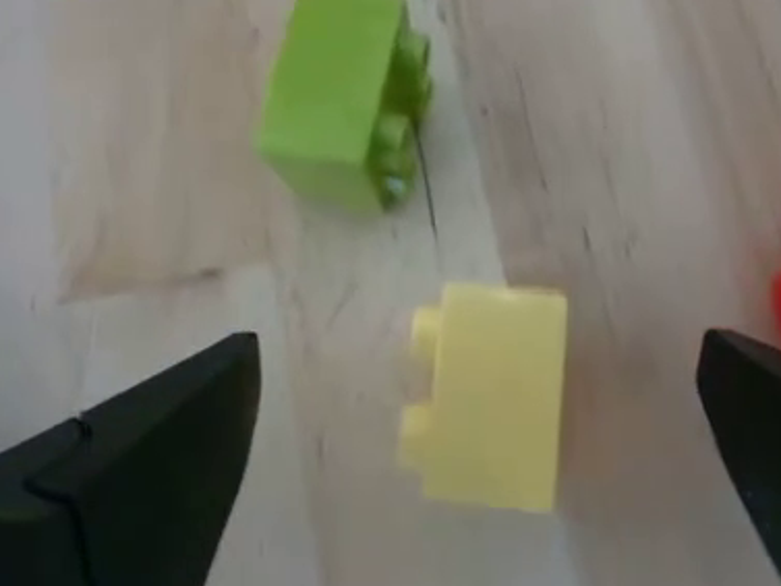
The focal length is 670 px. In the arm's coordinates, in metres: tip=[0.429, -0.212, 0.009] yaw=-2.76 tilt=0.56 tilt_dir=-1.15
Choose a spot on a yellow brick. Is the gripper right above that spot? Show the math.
Yellow brick: pixel (481, 437)
Going straight down, the gripper lands at: (486, 357)
Gap right in the picture ~ -0.002 m
Gap up in the picture ~ -0.012 m
Picture right, in the arm's axes = (cos(yaw), sin(yaw)) = (cos(-2.76), sin(-2.76)) = (-0.928, -0.372)
Picture up, in the arm's axes = (-sin(yaw), cos(yaw)) = (0.372, -0.928)
Move = gap right * picture right + gap up * picture up = -0.002 * (-0.928, -0.372) + (-0.012) * (0.372, -0.928) = (-0.003, 0.012) m
Target = tip + move = (0.429, -0.212) + (-0.003, 0.012) = (0.426, -0.200) m
Length of the move = sqrt((-0.003)**2 + 0.012**2) = 0.012 m
Lined up (within 0.02 m)? 0.012 < 0.02, so yes
